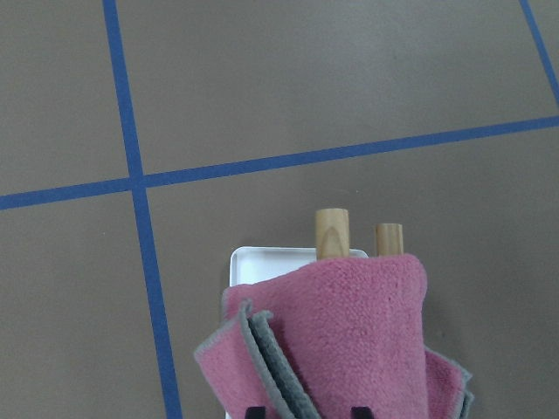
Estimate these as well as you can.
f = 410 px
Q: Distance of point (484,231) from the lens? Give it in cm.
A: 35 centimeters
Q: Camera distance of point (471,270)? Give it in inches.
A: 13 inches
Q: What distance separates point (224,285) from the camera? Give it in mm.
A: 298 millimeters
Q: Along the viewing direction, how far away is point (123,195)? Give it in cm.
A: 30 centimeters
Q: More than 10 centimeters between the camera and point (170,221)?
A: yep
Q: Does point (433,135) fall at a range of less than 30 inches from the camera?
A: yep
